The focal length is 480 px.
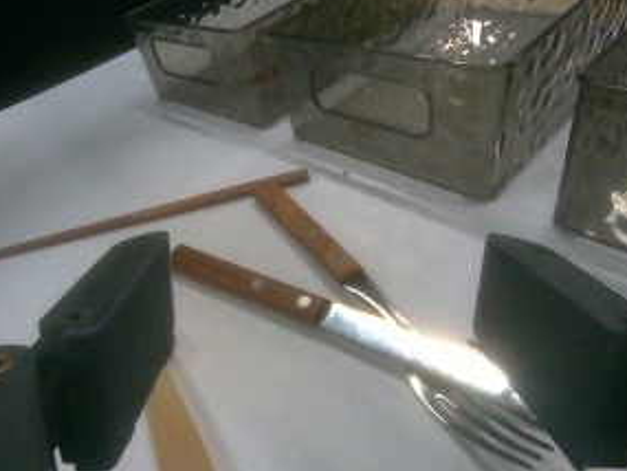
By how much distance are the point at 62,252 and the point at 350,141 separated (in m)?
0.195

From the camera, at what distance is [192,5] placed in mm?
439

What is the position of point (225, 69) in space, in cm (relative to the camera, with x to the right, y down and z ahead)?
(-6.4, -12.0, 34.1)

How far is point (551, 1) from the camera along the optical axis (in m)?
0.420

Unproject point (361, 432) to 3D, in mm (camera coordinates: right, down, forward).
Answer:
(18, 74, 181)

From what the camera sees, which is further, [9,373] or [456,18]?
[456,18]

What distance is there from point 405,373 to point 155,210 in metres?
0.191

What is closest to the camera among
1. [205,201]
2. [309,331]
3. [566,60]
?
[309,331]

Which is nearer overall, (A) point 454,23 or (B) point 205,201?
(B) point 205,201

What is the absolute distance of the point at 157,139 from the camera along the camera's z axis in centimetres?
38.1

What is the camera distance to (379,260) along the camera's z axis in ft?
0.800

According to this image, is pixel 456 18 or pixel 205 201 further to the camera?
pixel 456 18

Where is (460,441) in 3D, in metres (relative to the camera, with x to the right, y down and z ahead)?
(0.052, 0.073, 0.174)

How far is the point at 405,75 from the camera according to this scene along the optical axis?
0.240 meters

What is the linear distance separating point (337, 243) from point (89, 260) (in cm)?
15.4

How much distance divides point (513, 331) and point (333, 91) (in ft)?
0.723

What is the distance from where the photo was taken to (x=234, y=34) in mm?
311

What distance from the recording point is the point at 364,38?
15.11 inches

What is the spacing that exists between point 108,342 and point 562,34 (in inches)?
10.15

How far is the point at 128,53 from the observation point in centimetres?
55.1

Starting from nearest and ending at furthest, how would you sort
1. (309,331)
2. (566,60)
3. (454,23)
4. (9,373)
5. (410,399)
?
(9,373)
(410,399)
(309,331)
(566,60)
(454,23)

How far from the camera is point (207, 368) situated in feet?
0.693

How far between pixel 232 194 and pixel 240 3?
0.910 feet
